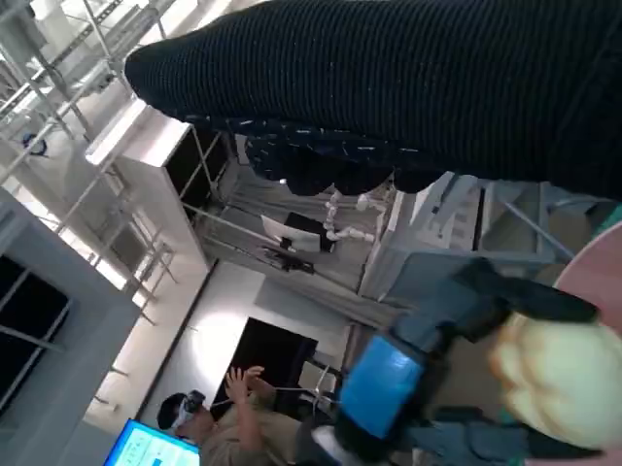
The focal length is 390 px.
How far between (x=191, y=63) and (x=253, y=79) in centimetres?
1.6

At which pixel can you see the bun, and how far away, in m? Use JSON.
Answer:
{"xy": [559, 383], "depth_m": 0.156}

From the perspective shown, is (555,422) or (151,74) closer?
(151,74)

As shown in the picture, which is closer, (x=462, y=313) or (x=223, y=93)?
(x=223, y=93)

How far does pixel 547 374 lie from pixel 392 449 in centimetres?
8.7

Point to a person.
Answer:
(234, 418)

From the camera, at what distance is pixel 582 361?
153 millimetres

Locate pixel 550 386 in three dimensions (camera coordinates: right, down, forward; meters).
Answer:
(0.098, 0.063, 0.158)

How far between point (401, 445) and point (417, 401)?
2.8 cm

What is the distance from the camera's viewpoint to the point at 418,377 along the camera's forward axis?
0.187 metres

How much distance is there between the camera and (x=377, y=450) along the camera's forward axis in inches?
7.83

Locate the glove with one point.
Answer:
(408, 87)

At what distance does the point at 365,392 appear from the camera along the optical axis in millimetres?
197

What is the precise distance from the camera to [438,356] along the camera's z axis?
0.616ft

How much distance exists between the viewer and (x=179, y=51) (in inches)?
4.02

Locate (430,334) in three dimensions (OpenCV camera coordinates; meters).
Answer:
(0.057, 0.049, 0.186)

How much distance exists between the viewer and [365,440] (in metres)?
0.198

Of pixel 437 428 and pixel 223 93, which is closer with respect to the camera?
pixel 223 93

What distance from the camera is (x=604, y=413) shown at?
6.01 inches
